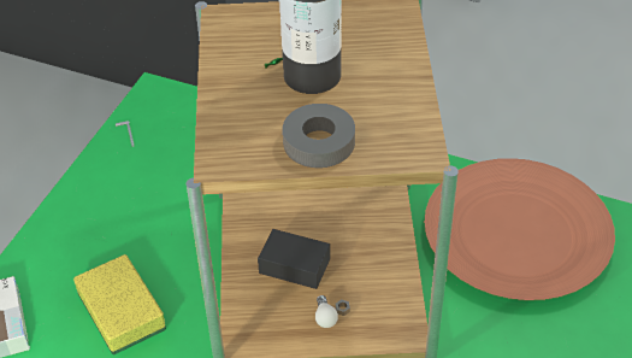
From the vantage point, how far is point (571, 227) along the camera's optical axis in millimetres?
1355

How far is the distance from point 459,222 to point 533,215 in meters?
0.098

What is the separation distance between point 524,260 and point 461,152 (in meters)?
1.237

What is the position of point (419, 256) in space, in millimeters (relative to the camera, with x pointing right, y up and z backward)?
(130, -97, -1333)

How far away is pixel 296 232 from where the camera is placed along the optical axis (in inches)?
52.84

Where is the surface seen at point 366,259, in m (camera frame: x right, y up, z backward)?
(0.063, -0.100, -1.309)

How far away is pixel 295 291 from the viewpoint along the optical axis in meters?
1.277

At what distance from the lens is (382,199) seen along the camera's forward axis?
1.378 meters

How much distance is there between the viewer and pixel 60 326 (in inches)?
49.87

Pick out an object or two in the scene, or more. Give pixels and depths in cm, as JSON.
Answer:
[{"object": "sponge", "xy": [119, 304], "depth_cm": 124.7}, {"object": "plate", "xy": [524, 229], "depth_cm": 135.5}]

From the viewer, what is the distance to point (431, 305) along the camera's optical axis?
3.753 feet

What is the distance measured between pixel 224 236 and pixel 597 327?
0.468 meters

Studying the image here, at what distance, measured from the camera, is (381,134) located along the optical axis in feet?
3.392

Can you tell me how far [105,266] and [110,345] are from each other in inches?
4.27

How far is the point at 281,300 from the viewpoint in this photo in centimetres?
126.7
